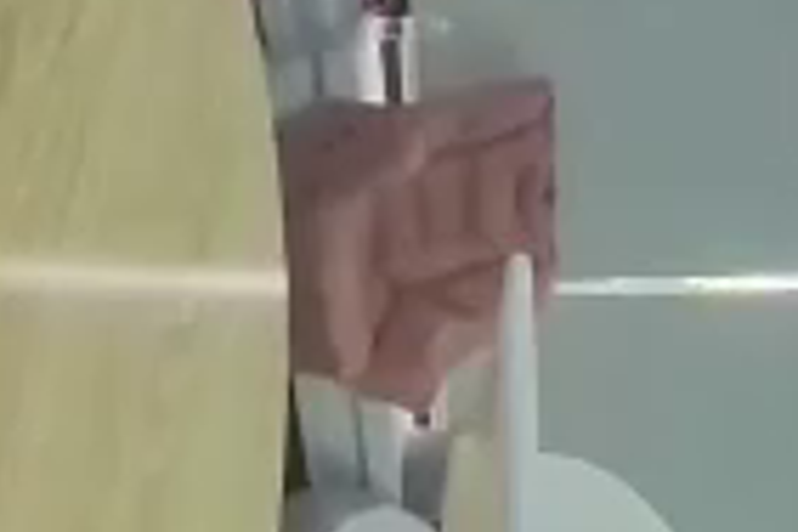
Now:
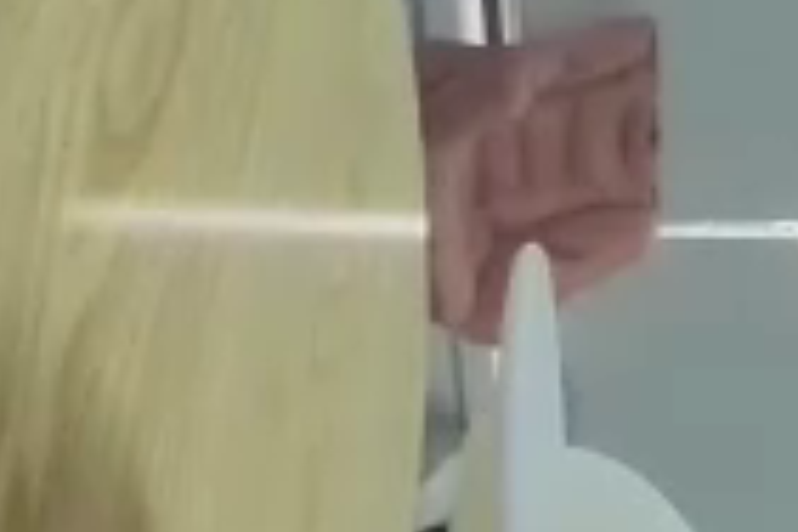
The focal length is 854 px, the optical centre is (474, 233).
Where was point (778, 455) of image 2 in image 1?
[682, 509]
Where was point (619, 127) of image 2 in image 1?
[516, 185]
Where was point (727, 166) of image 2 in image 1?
[625, 222]
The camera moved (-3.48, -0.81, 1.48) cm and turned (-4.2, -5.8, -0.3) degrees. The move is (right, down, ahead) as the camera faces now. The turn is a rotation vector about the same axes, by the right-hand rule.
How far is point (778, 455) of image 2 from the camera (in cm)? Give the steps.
In image 1: (682, 509)
Lens distortion: too large to triangulate
Estimated depth ≈ 242.2 cm
